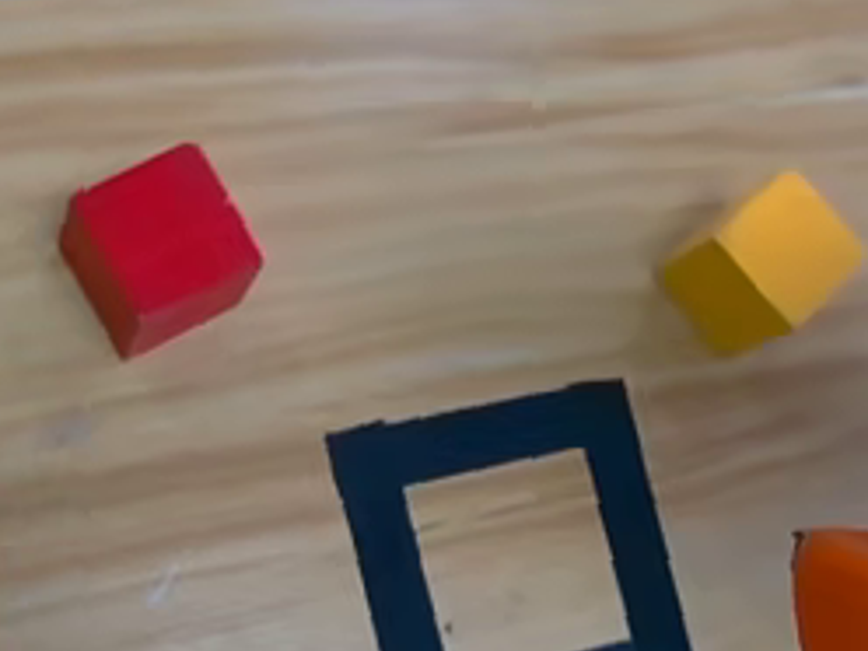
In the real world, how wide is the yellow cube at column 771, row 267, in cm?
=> 5.4 cm
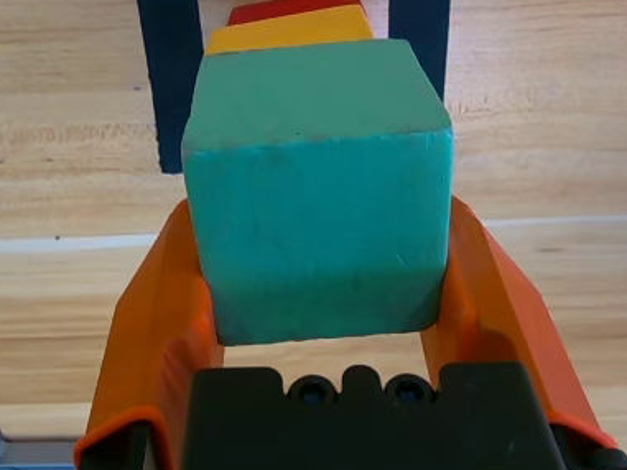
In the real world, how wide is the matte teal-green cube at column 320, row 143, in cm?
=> 4.0 cm
